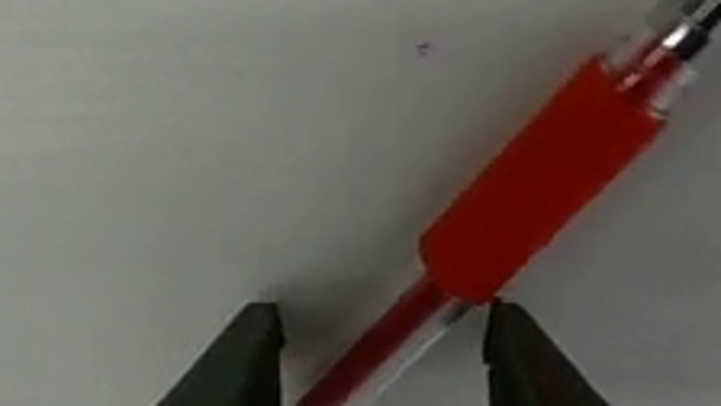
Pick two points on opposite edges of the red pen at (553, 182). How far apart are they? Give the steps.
Actual span ≈ 1.1 cm
Opposite edges: (511, 140), (579, 208)
Span in the image = √((579 − 511)² + (208 − 140)²) = 96 px
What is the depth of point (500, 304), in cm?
14.8
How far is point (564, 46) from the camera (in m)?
0.131
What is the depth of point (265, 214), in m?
0.142
